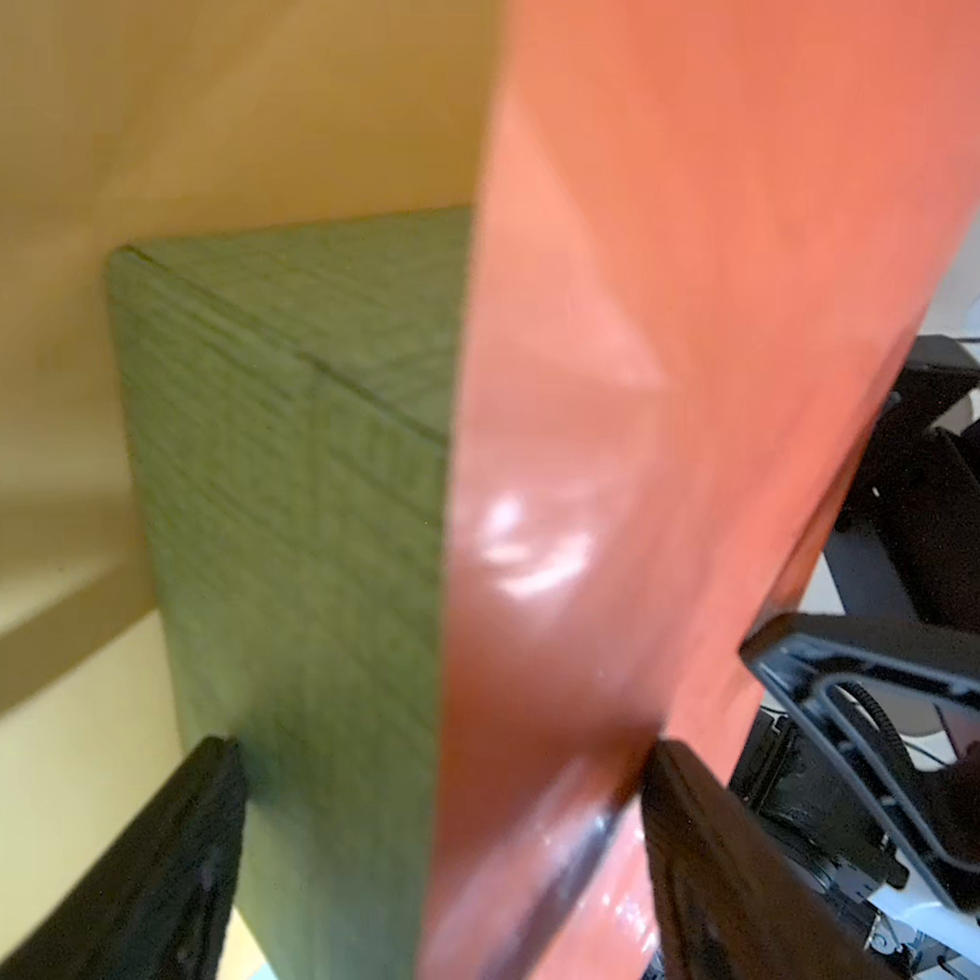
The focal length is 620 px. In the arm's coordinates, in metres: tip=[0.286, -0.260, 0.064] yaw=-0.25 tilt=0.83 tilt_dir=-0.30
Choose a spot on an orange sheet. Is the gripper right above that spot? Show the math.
Orange sheet: at (779, 41)
Spot straight below the gripper: (441, 781)
Offset right in the picture ≈ 0.015 m
Offset up in the picture ≈ 0.092 m
Picture right, in the arm's axes = (cos(yaw), sin(yaw)) = (cos(-0.25), sin(-0.25)) = (0.969, -0.247)
Picture up, in the arm's axes = (-sin(yaw), cos(yaw)) = (0.247, 0.969)
Move = offset right · picture right + offset up · picture up = 0.015 · (0.969, -0.247) + 0.092 · (0.247, 0.969) = (0.037, 0.085) m
Target = tip + move = (0.286, -0.260) + (0.037, 0.085) = (0.323, -0.175) m
Length of the move = √(0.037² + 0.085²) = 0.093 m
Lined up (within 0.02 m)? 0.093 ≥ 0.02, so no
